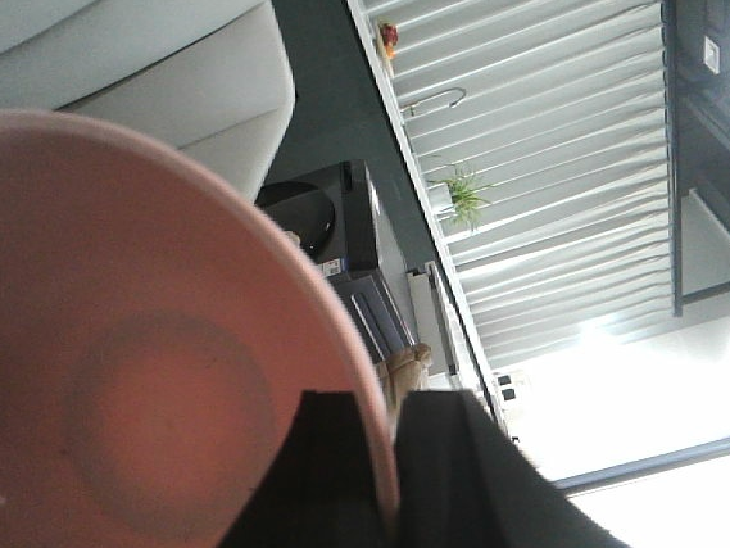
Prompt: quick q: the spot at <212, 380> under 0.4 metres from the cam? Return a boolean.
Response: true

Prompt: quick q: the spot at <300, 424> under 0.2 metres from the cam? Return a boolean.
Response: true

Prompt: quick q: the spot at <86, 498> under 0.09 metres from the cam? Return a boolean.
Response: false

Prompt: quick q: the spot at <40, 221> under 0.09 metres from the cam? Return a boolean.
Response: false

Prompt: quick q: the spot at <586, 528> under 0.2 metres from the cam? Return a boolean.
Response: true

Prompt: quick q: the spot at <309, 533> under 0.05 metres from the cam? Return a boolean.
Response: false

